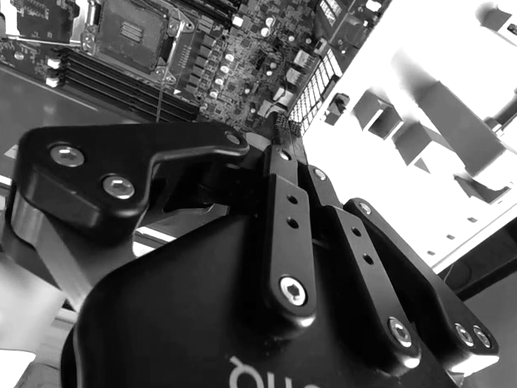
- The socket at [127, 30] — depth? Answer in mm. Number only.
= 304
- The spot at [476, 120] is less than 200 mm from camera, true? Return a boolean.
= False
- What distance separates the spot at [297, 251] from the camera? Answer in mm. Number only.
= 80
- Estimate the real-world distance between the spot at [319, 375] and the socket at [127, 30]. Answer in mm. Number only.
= 333
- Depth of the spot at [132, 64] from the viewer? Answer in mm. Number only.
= 325
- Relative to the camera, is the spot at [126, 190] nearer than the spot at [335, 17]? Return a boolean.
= True
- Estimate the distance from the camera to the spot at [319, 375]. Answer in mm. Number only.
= 65
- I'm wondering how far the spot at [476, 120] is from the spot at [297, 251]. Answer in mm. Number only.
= 269
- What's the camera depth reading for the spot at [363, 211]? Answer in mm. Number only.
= 126
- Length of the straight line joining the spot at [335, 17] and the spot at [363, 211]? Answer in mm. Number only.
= 152
